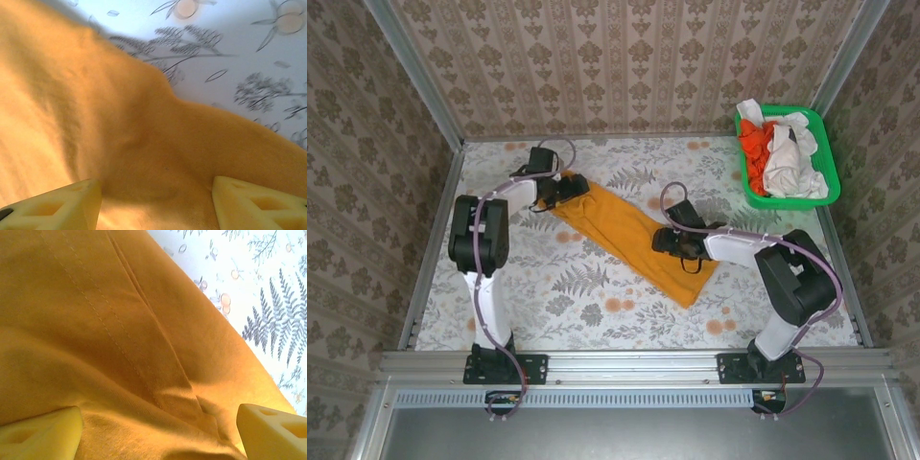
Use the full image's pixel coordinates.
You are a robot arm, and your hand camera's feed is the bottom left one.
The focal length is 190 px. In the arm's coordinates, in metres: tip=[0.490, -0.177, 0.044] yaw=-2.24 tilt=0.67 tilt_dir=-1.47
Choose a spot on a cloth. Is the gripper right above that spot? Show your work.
Cloth: pixel (144, 350)
Where the gripper would land: (157, 412)
Error right in the picture ≈ -0.004 m
Error up in the picture ≈ 0.033 m
Picture right, in the arm's axes = (cos(yaw), sin(yaw)) = (cos(-2.24), sin(-2.24)) = (-0.620, -0.784)
Picture up, in the arm's axes = (-sin(yaw), cos(yaw)) = (0.784, -0.620)
Move = error right × picture right + error up × picture up = -0.004 × (-0.620, -0.784) + 0.033 × (0.784, -0.620) = (0.028, -0.017) m
Target = tip + move = (0.490, -0.177) + (0.028, -0.017) = (0.518, -0.194) m
Distance to move = √(0.028² + (-0.017)²) = 0.033 m
Lined up (within 0.02 m)? 0.033 ≥ 0.02, so no
